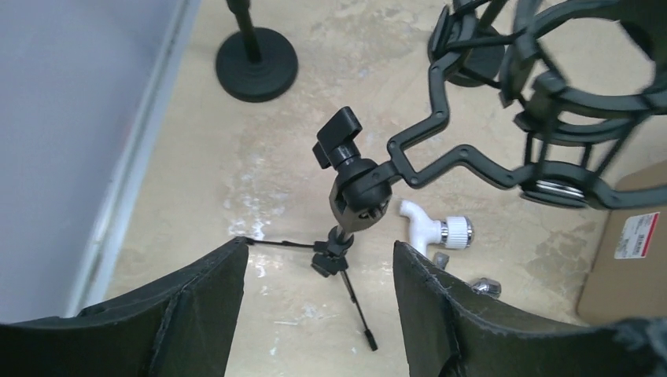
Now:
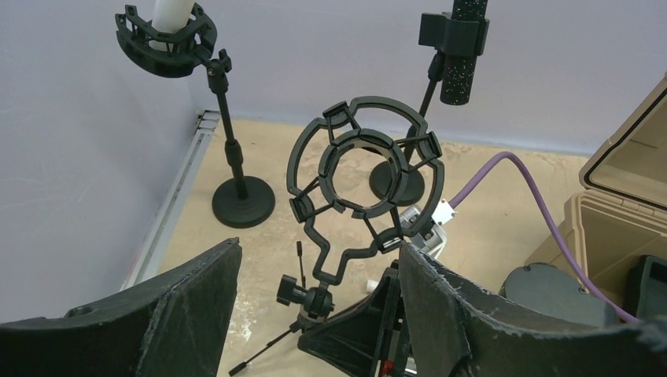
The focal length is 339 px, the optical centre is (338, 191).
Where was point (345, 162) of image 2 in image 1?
[397, 16]
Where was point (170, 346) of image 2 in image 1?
on the gripper
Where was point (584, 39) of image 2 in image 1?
out of view
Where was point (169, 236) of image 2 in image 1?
[164, 106]
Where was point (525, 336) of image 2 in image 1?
on the gripper
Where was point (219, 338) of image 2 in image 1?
on the gripper
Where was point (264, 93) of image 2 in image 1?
out of view
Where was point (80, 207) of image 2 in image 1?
[22, 65]
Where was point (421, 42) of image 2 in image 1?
out of view
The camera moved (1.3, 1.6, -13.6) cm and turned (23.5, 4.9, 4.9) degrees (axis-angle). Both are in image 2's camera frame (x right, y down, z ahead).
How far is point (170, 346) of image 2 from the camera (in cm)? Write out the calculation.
Same point in image 1: it moves with the camera, so can't triangulate
Depth by eye ≈ 8.1 cm
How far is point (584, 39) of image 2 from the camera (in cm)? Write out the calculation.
Same point in image 1: out of view, so can't triangulate
Depth by eye ≈ 60.9 cm
